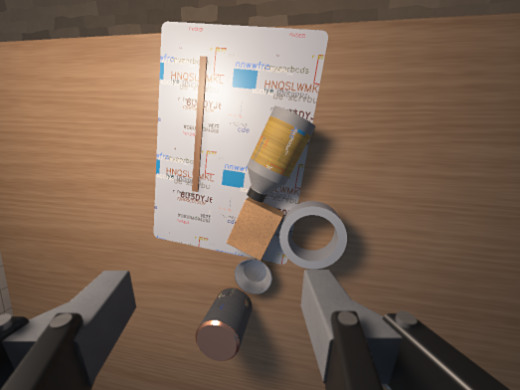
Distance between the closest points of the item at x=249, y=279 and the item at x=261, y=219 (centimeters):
0.6
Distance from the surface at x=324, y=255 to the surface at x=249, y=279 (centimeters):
15.3
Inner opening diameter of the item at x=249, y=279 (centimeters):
6.5
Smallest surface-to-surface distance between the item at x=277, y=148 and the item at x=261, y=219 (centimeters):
0.8
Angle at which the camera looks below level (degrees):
77
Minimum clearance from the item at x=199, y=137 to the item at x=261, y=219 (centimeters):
9.1
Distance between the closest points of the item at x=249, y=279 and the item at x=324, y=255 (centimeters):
4.6
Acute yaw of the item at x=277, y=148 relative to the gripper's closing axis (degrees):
64
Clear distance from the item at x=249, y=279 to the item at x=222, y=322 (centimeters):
1.6
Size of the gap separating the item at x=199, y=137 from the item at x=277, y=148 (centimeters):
9.7
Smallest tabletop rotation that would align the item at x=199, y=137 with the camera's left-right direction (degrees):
83
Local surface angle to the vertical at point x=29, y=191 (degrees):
90
